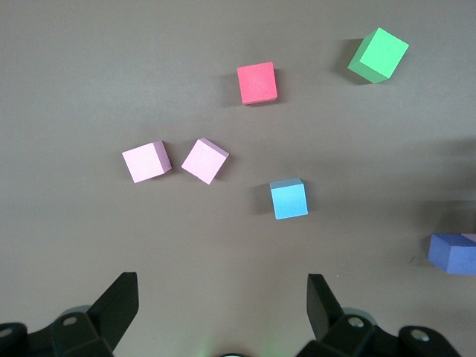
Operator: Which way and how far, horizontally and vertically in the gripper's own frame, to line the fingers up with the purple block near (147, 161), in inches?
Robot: 6.3 left / 2.6 up
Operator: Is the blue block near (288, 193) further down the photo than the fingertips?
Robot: no
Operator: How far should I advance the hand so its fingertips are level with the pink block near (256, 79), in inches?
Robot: 13.7
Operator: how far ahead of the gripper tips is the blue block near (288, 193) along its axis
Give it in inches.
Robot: 14.5
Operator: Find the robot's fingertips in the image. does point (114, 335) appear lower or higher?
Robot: lower
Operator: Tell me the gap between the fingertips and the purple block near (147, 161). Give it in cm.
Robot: 40.5
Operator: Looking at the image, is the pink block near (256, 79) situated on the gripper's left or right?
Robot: right
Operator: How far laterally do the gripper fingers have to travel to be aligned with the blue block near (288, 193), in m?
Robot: 0.097 right
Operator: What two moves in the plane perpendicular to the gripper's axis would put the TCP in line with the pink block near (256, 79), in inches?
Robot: 1.5 right / 8.1 up
